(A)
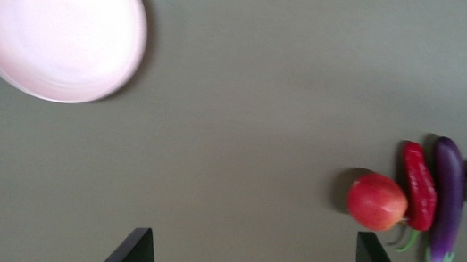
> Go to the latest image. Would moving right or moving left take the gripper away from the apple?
left
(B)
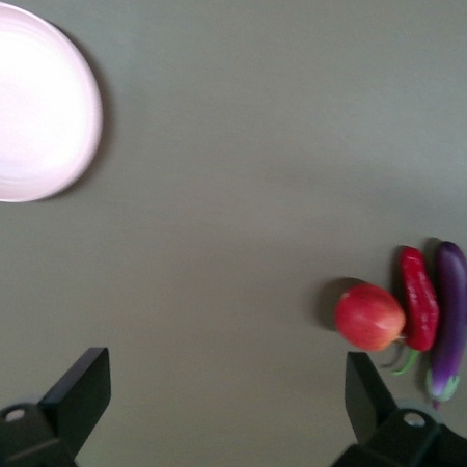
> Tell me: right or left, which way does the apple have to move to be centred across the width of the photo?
left
